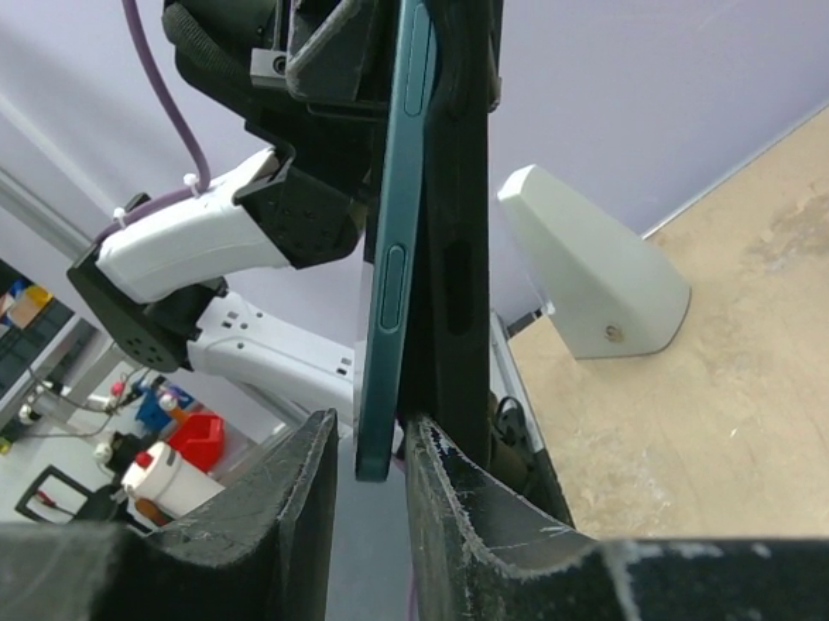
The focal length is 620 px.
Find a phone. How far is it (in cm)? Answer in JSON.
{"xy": [413, 78], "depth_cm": 10.5}
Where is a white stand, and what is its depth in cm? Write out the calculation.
Location: (617, 288)
Endpoints: (531, 167), (651, 351)
Size in the image = √((651 − 531)² + (351 − 167)²) = 220 px
Real size ≈ 20.3 cm
Depth = focal length × real size / size in the image = 620 × 20.3 / 220 = 57.2 cm
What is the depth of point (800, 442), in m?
0.42
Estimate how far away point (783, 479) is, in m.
0.41
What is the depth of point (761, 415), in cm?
45.0
